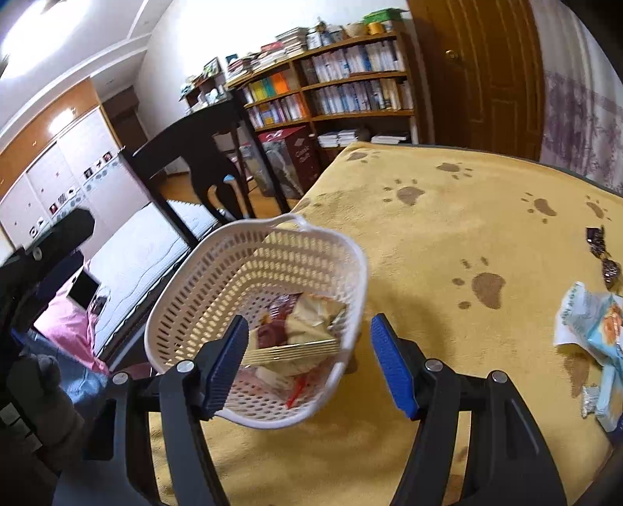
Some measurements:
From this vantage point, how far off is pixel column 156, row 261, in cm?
114.5 cm
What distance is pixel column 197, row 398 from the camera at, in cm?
6.2 cm
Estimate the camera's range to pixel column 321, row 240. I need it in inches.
8.3 in
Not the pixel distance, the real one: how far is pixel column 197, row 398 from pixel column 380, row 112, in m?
1.651 m
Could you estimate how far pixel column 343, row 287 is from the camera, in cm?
20.9 cm
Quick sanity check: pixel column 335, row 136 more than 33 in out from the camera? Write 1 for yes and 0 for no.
1
